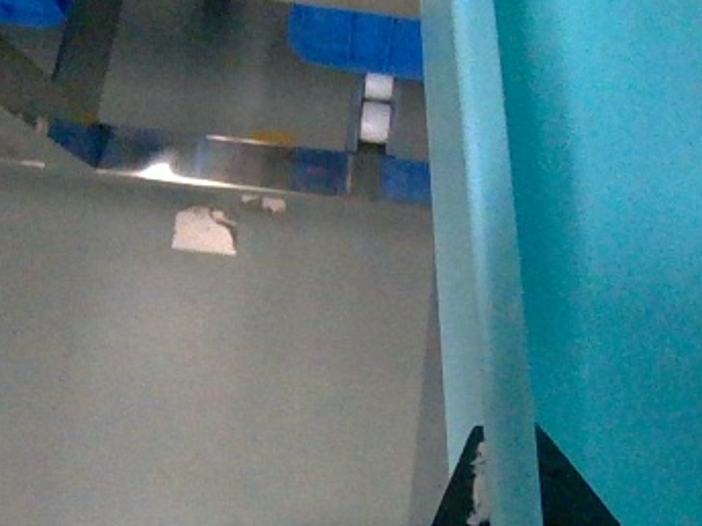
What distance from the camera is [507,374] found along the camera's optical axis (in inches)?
2.85

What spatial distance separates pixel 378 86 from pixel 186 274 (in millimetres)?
328

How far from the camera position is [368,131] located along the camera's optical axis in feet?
2.13

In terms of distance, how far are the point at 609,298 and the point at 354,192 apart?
1.561 ft

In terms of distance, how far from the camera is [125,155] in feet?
2.10

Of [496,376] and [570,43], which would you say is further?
[570,43]

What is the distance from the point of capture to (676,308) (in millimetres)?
165

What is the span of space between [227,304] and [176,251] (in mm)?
76

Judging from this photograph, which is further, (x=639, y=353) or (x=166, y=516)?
(x=166, y=516)

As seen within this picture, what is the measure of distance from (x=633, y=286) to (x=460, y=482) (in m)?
0.10

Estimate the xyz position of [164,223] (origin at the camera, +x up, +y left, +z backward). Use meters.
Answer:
(0.041, 0.191, -0.874)

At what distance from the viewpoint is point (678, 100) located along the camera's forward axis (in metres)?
0.17

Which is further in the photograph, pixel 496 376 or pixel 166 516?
pixel 166 516

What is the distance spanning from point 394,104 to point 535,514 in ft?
1.95

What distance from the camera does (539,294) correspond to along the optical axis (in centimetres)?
16.6

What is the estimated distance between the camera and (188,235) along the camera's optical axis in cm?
87.1

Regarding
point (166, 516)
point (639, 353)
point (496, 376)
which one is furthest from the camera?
point (166, 516)

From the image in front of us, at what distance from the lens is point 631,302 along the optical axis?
0.17 m

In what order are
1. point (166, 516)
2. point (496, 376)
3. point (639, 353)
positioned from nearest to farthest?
point (496, 376) < point (639, 353) < point (166, 516)

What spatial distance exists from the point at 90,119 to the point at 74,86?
2.5cm

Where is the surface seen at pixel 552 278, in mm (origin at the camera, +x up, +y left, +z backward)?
(-3, -41, -167)

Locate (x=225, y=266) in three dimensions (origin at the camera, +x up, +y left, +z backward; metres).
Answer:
(-0.003, 0.129, -0.871)

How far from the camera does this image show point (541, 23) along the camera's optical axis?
17.7cm
